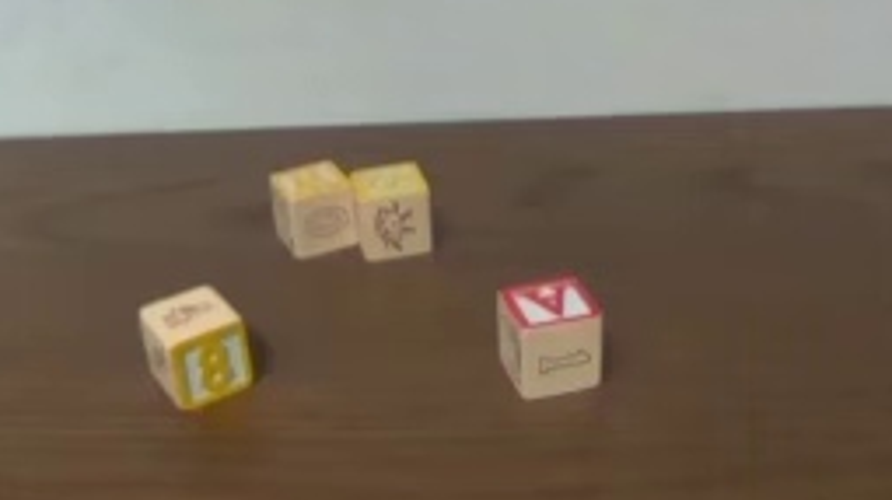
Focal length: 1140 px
To grasp the frog-marked block located at (190, 326), the gripper must open about 1.3 inches.
